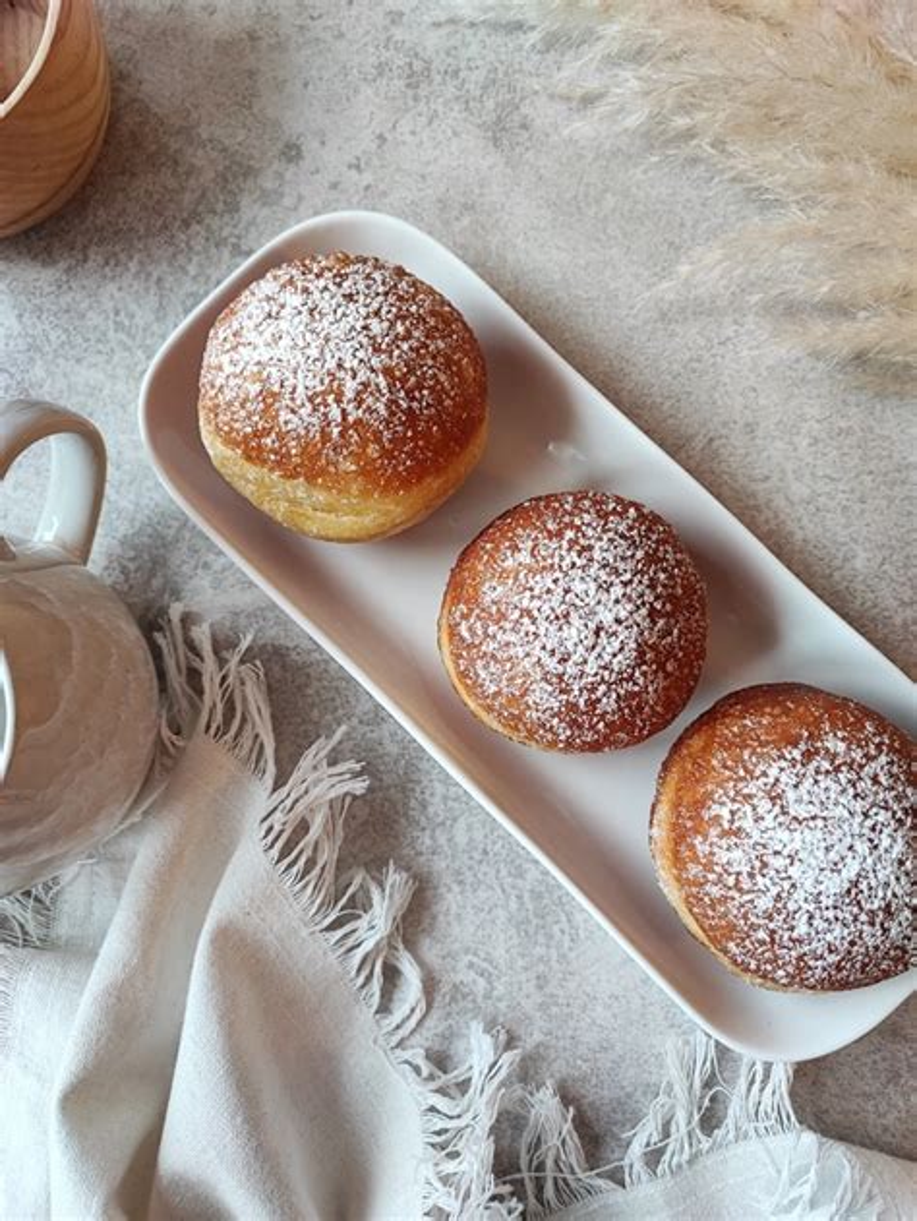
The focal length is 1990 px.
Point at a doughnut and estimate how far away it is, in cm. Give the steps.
Pixel: (341, 395)
Edges: (213, 326), (473, 465)
Size in pixels = sqrt((473 - 213)^2 + (465 - 326)^2) = 295 px
True size ≈ 7.8 cm
Distance from the camera = focal length * true size / size in pixels = 1990 * 7.8 / 295 = 52.6 cm
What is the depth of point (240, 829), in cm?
57.1
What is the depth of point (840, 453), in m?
0.567
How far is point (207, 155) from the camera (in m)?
0.589
